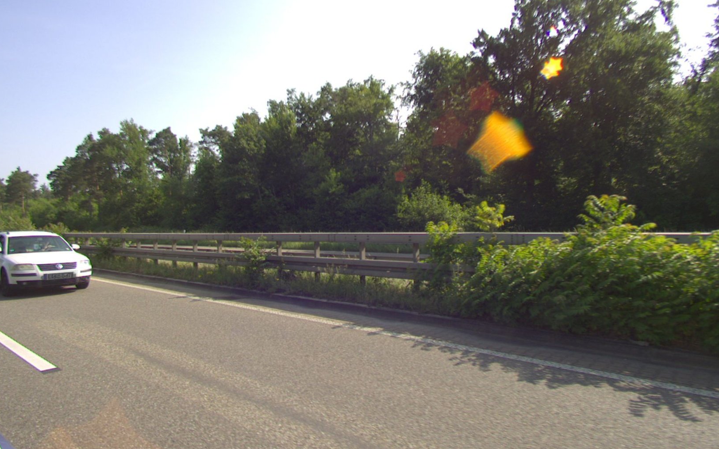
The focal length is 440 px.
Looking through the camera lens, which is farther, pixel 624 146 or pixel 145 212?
pixel 145 212

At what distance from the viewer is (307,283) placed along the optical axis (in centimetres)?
926

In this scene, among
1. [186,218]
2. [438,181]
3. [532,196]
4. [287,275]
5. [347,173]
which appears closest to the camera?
[287,275]

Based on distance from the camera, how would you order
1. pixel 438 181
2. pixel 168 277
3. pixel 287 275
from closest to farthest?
pixel 287 275
pixel 168 277
pixel 438 181

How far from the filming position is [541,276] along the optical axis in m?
5.96

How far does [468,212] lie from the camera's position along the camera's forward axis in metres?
41.7

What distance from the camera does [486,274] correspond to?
686 centimetres

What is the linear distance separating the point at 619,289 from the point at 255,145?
45955 mm

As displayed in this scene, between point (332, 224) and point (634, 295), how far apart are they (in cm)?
3772

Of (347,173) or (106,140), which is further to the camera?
(106,140)

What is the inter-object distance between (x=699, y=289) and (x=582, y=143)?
85.6 feet

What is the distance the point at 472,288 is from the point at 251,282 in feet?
17.0

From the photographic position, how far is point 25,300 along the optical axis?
9.34m

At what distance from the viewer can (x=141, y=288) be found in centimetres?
1091

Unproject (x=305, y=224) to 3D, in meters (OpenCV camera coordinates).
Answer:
(-5.58, -0.01, 45.13)

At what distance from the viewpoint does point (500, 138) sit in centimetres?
2749

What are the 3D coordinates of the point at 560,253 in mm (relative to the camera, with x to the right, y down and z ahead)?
(2802, 392, 6296)

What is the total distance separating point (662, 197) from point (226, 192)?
38.8 m

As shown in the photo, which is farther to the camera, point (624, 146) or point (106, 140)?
point (106, 140)

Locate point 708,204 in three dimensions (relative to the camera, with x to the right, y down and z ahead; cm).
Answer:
(2055, -113, 2684)

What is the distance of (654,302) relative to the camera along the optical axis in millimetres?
4967

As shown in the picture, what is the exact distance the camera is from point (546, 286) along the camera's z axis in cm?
587

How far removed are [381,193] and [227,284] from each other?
1218 inches
